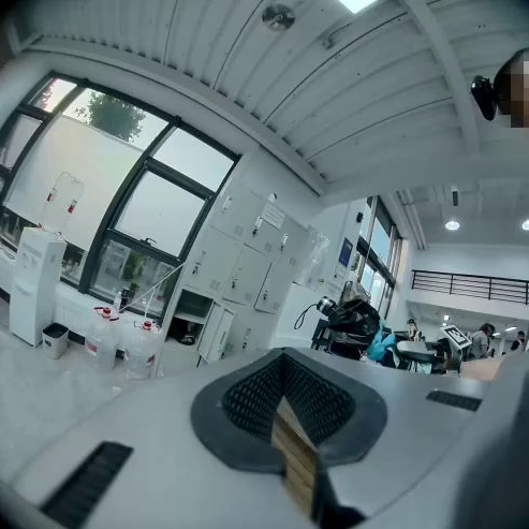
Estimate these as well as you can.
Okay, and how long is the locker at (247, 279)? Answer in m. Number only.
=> 0.444
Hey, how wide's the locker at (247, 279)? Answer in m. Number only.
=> 0.274
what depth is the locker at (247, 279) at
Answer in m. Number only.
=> 1.312
